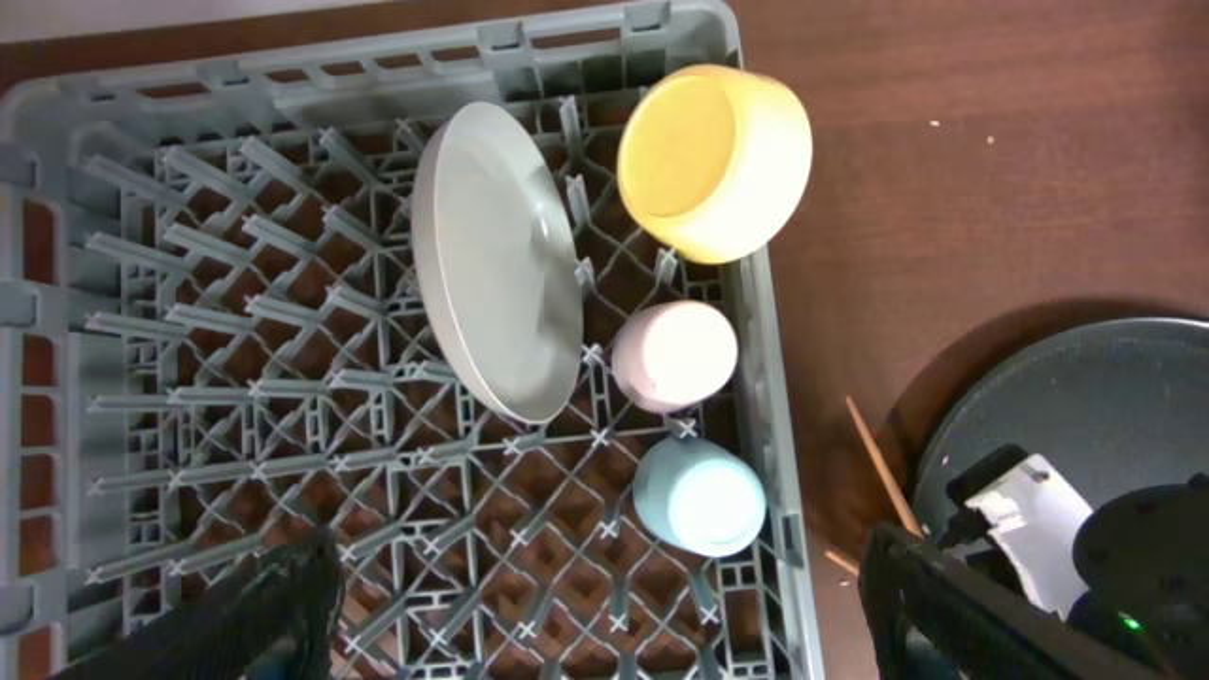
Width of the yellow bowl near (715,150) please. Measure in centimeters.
Somewhere near 11.3 centimeters.
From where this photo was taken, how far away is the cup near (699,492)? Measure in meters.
Roughly 0.347 meters.
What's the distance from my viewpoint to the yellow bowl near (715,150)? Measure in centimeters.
Somewhere near 33.2 centimeters.
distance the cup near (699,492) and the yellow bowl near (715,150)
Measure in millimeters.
189 millimeters
